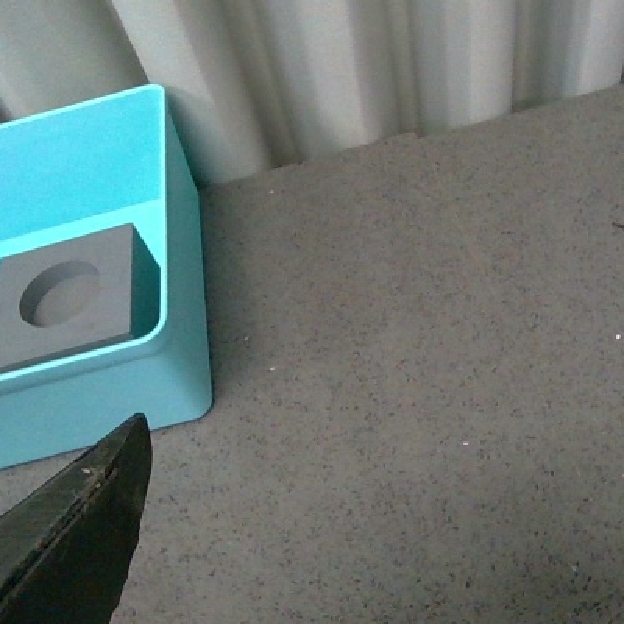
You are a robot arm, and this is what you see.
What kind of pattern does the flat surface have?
Small dark speckles
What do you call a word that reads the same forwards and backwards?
A palindrome
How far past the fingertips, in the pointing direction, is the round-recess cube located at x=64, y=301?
24.5 centimeters
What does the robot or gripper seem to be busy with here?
It may be placing a block into a bin or taking one out, though a single photo can't confirm which.
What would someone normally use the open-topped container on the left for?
Holding or storing things
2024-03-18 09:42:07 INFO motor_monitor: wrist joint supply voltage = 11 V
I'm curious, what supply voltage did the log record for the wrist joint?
The log recorded a wrist joint supply voltage of 11 V.
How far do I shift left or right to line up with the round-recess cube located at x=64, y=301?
left 17.7 centimeters
